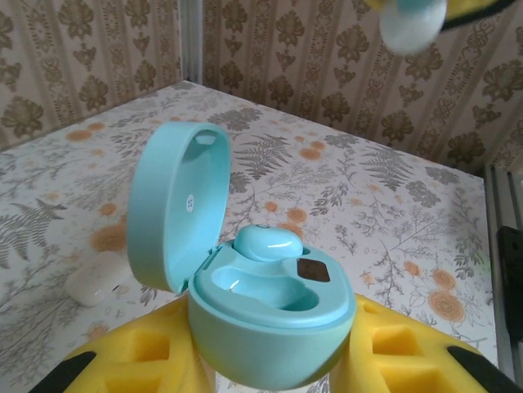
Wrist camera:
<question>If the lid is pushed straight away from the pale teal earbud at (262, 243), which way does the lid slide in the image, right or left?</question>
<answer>left</answer>
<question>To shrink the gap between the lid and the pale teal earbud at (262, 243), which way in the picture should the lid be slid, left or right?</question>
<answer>right</answer>
